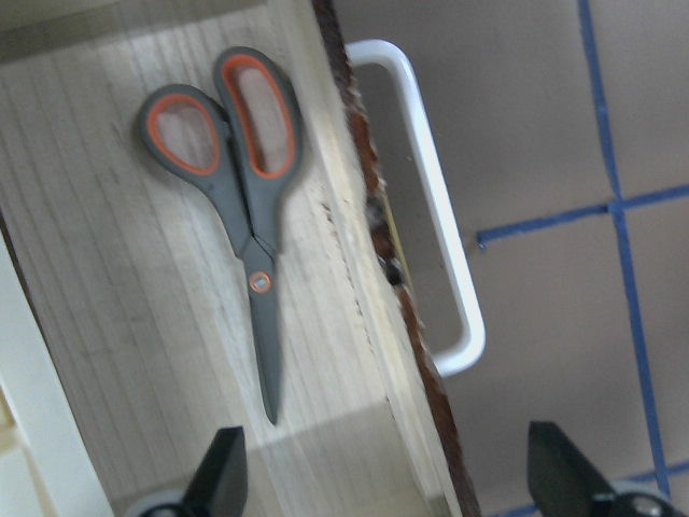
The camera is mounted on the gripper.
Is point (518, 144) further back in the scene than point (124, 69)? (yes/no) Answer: Yes
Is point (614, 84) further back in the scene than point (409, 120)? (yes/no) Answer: Yes
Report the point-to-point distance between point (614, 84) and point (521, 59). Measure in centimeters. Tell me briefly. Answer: I get 7.9 centimetres.
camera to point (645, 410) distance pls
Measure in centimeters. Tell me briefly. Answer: 43.1 centimetres from the camera.
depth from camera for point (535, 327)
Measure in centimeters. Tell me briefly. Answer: Roughly 41.4 centimetres.
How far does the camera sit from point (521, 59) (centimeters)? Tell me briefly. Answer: Somewhere near 39.1 centimetres.
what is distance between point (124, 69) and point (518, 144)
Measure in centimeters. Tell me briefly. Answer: Approximately 28.8 centimetres.
